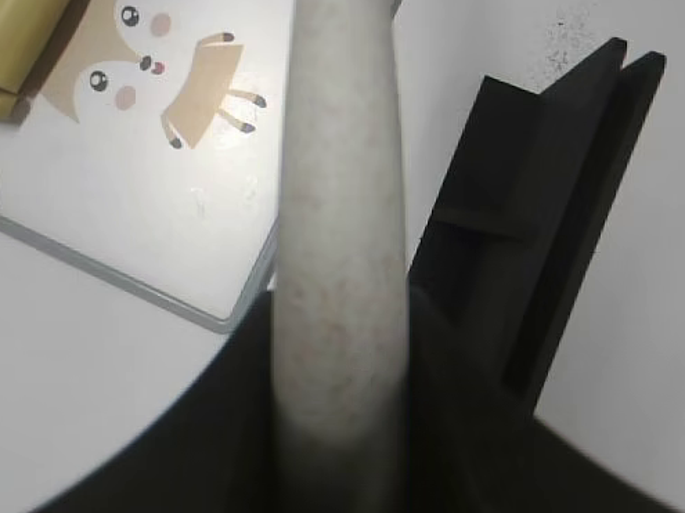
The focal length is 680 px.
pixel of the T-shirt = not visible
estimated depth of the point at (x=418, y=58) = 36.2 cm
